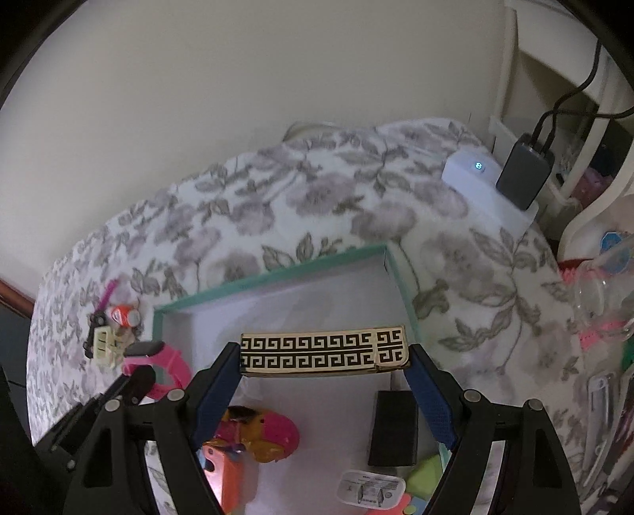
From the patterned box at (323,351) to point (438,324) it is 12.0cm.
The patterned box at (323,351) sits 10.7cm from the camera.
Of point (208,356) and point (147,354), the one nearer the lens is point (147,354).
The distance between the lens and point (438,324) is 18.1cm.
